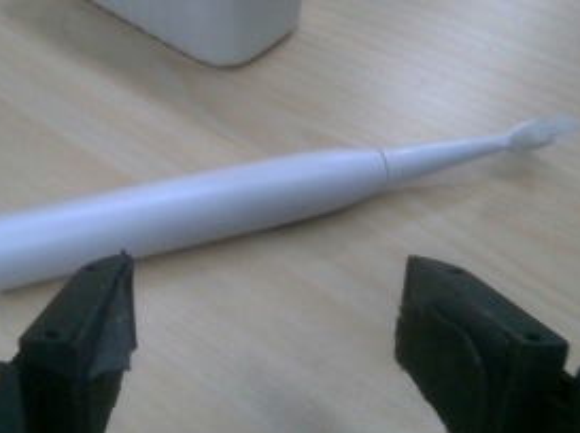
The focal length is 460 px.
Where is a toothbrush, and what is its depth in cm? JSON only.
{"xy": [26, 247], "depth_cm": 15.6}
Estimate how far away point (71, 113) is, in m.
0.214
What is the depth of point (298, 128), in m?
0.209
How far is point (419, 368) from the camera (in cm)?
9.0
